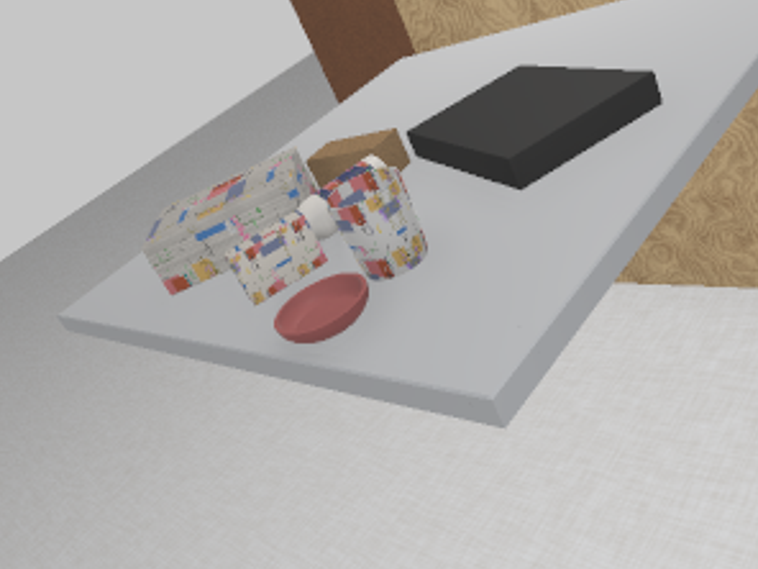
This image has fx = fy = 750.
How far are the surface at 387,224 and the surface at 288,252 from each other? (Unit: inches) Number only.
5.9

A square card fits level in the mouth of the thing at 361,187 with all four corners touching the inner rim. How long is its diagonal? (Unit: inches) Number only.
2.9

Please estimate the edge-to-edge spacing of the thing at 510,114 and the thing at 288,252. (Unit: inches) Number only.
7.4

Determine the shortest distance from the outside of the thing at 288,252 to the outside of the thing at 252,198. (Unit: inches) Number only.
3.2

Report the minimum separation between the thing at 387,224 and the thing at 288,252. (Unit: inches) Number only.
2.5

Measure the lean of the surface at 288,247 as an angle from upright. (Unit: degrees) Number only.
0

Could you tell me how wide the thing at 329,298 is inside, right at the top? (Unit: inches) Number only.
3.4

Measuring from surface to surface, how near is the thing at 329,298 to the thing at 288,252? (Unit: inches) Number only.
2.9

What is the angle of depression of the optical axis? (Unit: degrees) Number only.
26

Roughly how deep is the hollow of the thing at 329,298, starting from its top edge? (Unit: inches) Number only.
0.7

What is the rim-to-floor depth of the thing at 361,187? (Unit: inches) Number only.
3.1

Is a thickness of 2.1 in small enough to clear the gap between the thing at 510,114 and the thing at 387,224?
Yes.

